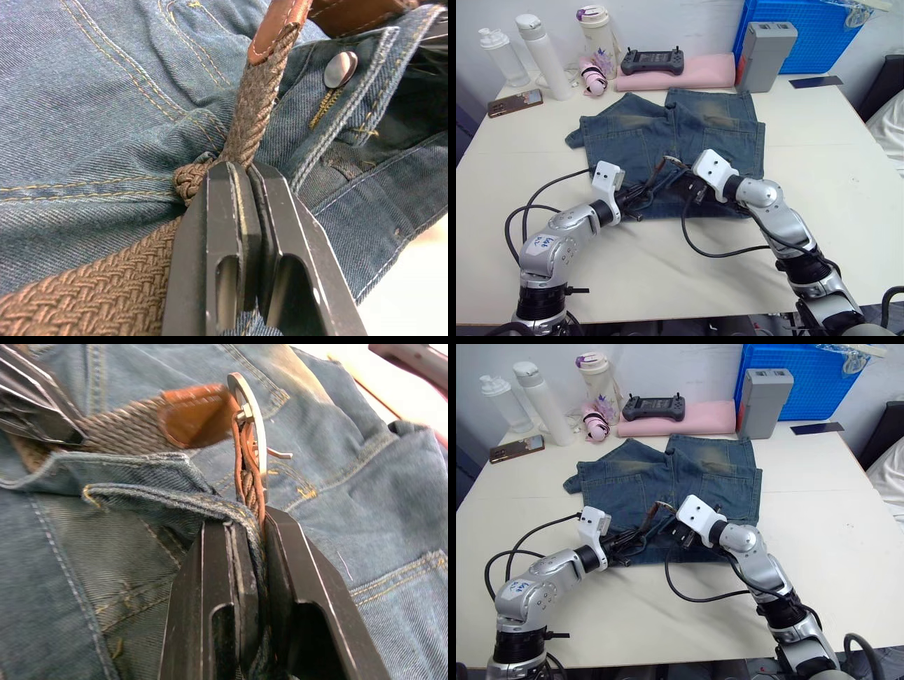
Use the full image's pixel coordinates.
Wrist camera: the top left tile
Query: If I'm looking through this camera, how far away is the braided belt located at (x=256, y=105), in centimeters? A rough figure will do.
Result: 9 centimeters.
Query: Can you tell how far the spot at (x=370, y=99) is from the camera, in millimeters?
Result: 95 millimeters.
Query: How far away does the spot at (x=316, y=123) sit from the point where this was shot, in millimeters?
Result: 109 millimeters.
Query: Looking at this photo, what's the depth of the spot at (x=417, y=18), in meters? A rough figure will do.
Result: 0.10 meters.
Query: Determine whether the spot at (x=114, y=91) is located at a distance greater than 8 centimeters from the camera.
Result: Yes.
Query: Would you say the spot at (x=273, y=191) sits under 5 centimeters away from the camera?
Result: No.
